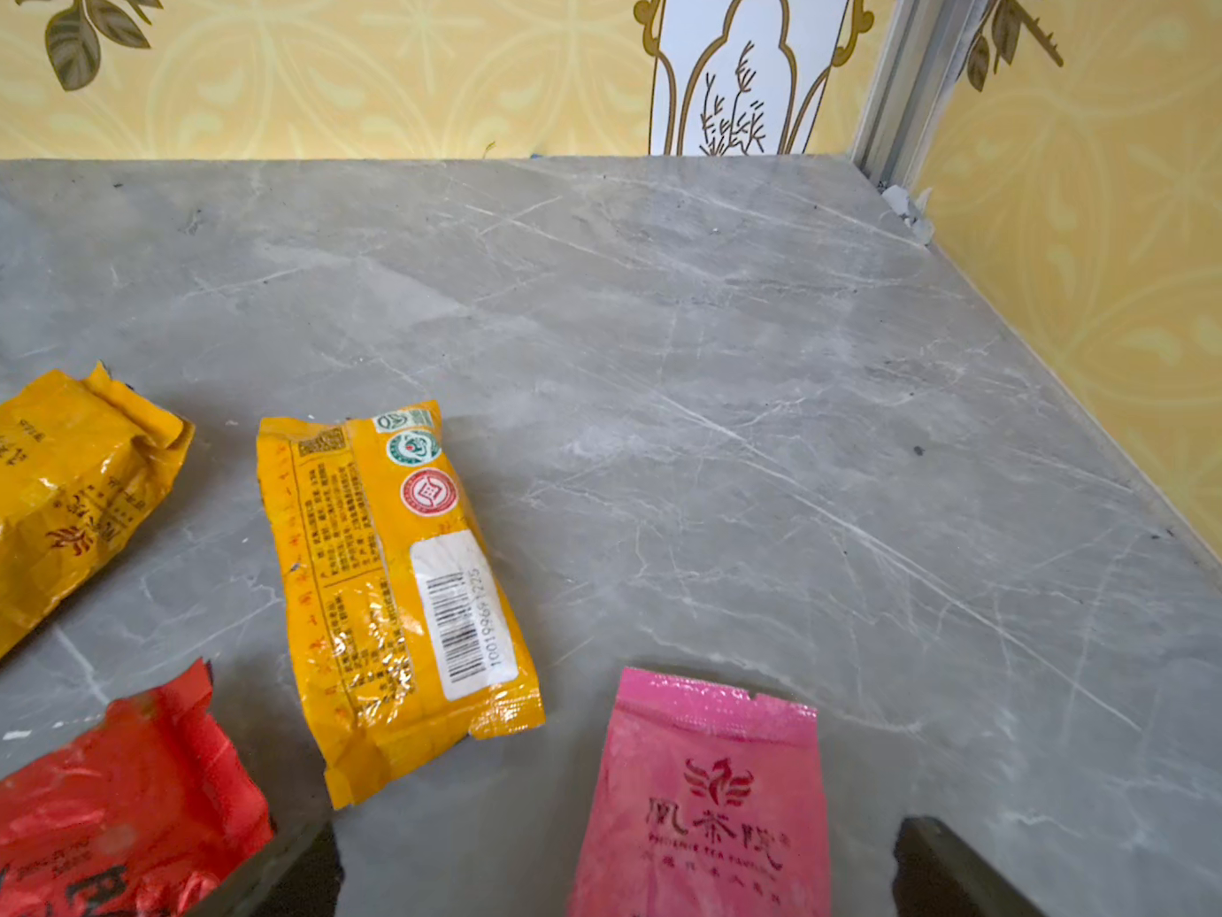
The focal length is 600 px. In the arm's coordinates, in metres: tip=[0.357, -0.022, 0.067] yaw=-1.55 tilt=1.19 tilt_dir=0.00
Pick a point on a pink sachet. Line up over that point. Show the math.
Pink sachet: pixel (695, 846)
Going straight down, the gripper lands at: (596, 895)
Error right in the image: about 0.021 m
Error up in the image: about 0.010 m
Image right, in the arm's axes = (cos(yaw), sin(yaw)) = (cos(-1.55), sin(-1.55)) = (0.021, -1.000)
Image up, in the arm's axes = (-sin(yaw), cos(yaw)) = (1.000, 0.021)
Move = error right * image right + error up * image up = 0.021 * (0.021, -1.000) + 0.010 * (1.000, 0.021) = (0.010, -0.021) m
New position = tip + move = (0.357, -0.022) + (0.010, -0.021) = (0.367, -0.043) m
Distance to move = sqrt(0.010^2 + (-0.021)^2) = 0.023 m
Lined up already (within 0.02 m)? 0.023 >= 0.02, so no
